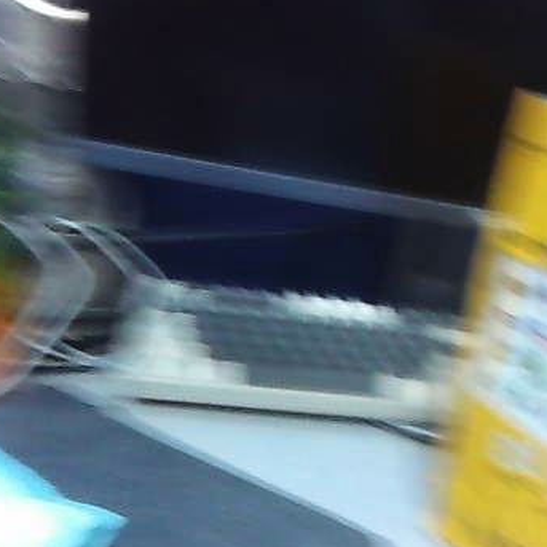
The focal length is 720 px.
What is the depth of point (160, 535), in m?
0.39
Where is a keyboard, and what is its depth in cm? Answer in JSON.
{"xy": [208, 345], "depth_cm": 56.5}
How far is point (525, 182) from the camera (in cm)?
37.1
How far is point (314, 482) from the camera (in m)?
0.50
